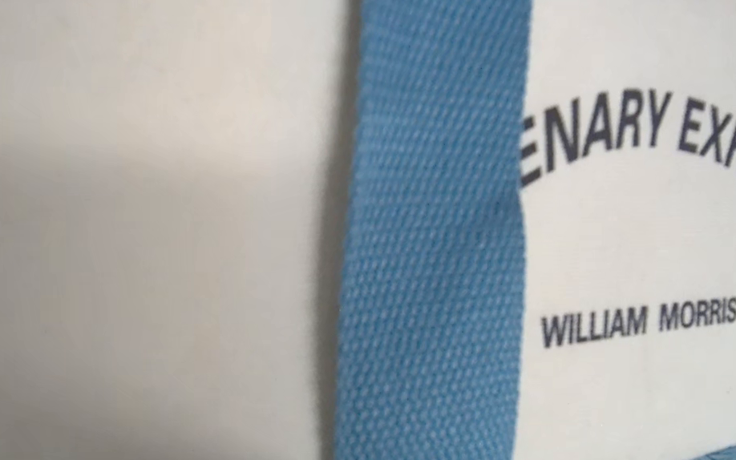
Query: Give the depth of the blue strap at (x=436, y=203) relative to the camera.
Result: Roughly 96 millimetres.
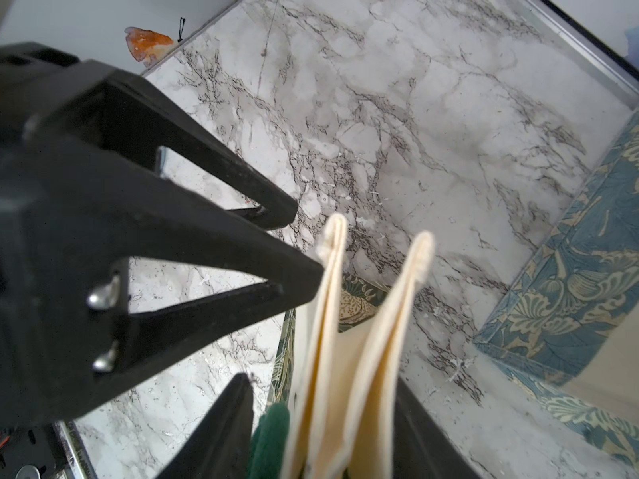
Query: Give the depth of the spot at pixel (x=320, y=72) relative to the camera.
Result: Roughly 345 millimetres.
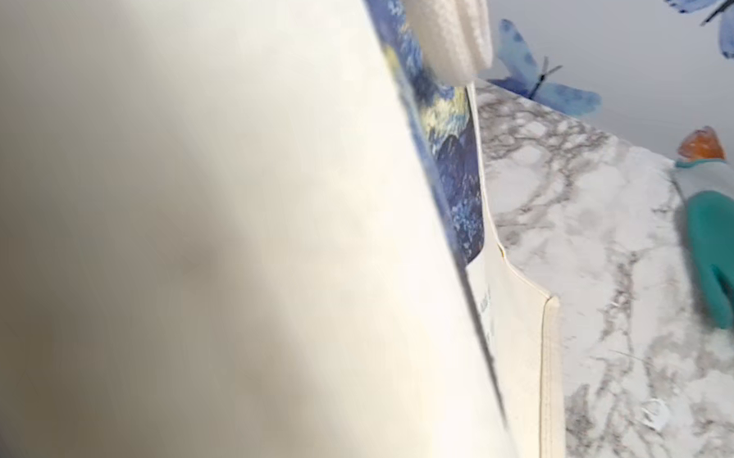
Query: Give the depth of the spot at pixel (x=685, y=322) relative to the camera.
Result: Roughly 389 millimetres.
